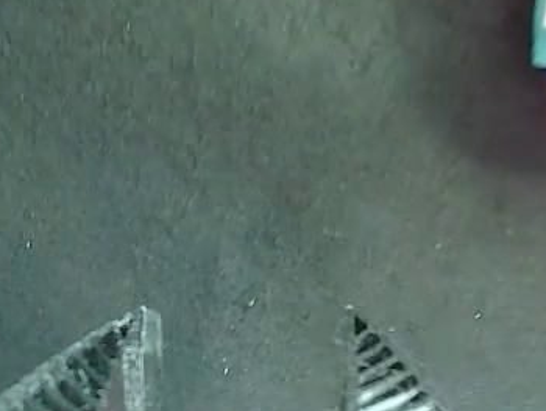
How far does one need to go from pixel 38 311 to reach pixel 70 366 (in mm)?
136

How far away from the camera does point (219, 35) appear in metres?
0.245

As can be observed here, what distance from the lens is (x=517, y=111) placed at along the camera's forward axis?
0.268m

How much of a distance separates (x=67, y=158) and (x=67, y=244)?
0.099 feet

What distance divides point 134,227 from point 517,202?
0.141 m

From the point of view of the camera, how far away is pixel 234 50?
24.7cm

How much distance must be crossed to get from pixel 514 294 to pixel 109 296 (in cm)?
15.1

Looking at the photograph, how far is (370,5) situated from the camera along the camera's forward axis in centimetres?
25.4

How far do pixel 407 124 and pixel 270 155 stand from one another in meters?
0.051

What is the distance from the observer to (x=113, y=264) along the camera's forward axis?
245 millimetres

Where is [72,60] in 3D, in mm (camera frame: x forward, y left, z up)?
(237, 68, 50)

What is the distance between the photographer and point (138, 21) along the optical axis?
0.240 metres

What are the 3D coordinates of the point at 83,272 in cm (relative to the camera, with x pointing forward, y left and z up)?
(24.3, 6.7, -2.4)

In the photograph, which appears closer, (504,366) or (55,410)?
(55,410)

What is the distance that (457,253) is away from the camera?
269 mm

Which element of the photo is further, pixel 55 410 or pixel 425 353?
pixel 425 353

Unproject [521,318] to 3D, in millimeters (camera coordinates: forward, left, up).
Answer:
(275, -94, -43)

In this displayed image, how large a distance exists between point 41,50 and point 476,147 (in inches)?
6.24

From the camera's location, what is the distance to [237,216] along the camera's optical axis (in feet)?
0.826

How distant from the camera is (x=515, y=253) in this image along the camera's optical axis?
273 mm
